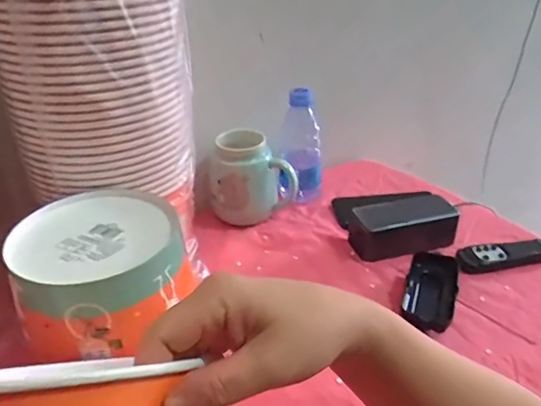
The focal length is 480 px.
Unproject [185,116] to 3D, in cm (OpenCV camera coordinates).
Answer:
(-8.3, -8.5, 47.2)

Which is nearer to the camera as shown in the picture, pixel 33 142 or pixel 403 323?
pixel 403 323

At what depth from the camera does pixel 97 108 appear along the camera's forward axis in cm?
40.3

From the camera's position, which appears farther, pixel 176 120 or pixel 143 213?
pixel 176 120

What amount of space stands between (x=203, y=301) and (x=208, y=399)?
4.3 cm

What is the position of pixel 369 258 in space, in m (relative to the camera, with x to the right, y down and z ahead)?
(0.123, 0.069, 0.595)

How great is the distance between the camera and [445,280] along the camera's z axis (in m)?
0.544

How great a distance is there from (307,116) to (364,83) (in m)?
0.503

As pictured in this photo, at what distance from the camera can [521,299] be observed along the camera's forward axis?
535 millimetres

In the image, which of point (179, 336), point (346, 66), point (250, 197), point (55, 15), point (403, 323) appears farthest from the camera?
point (346, 66)

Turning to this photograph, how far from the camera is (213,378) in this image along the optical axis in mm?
219

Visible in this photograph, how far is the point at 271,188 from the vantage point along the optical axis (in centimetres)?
66.2

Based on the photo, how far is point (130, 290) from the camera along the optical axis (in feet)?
1.142

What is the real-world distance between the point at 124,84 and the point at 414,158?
2.728 feet

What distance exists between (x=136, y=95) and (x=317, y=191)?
37.2cm

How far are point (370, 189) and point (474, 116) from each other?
292 millimetres

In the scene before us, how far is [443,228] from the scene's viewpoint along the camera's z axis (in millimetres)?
610

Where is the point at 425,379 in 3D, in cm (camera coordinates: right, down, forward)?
(8.9, 10.1, 27.5)

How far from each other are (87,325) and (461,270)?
42.2 centimetres

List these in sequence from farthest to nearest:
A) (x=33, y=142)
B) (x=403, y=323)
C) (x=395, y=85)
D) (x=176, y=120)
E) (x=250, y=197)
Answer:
(x=395, y=85) → (x=250, y=197) → (x=176, y=120) → (x=33, y=142) → (x=403, y=323)

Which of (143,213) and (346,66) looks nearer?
(143,213)

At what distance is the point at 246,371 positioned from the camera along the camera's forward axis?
222mm

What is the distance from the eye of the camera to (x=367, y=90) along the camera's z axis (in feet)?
3.634
